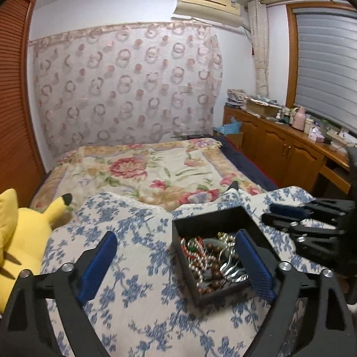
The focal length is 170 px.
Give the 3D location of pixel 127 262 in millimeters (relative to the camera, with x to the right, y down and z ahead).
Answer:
(-83, 135, 241)

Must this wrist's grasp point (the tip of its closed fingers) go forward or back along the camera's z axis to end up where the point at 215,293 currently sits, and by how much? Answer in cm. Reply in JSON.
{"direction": "forward", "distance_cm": 2.6}

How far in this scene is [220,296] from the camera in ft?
0.581

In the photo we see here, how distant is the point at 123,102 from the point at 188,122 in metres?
0.860

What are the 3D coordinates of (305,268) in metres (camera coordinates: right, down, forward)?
(0.238, 0.163, 0.213)

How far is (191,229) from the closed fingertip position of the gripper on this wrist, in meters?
0.147

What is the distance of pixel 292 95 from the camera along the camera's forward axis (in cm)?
145.8

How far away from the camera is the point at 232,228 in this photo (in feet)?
0.961

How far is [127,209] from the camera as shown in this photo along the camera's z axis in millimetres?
667

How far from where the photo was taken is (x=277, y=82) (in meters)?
1.569

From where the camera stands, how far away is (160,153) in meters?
1.253

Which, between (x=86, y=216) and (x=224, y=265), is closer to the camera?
(x=224, y=265)

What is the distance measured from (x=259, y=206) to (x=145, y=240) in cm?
26.5

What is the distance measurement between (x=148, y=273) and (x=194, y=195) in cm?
58.6

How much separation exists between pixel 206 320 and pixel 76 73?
2.162m

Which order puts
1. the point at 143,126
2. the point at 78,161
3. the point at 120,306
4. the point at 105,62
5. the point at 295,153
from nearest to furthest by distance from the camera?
the point at 120,306 < the point at 78,161 < the point at 295,153 < the point at 105,62 < the point at 143,126

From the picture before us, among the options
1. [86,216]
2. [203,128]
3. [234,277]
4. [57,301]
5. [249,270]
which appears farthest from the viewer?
[203,128]

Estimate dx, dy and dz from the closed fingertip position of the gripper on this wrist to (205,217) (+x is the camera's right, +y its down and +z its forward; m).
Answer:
(0.045, 0.021, 0.137)

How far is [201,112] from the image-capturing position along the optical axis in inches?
80.81

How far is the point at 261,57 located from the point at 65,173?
240.3 centimetres

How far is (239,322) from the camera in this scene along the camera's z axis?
157mm

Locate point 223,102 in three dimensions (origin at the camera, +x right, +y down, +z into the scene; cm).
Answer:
(62.0, -104.2, 210.8)

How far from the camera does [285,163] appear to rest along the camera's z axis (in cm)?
134.8

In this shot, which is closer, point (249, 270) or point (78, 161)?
point (249, 270)

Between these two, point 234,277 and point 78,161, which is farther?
point 78,161

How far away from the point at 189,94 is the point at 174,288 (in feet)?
6.832

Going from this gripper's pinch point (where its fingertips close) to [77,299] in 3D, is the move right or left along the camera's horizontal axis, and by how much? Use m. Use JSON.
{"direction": "left", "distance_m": 0.041}
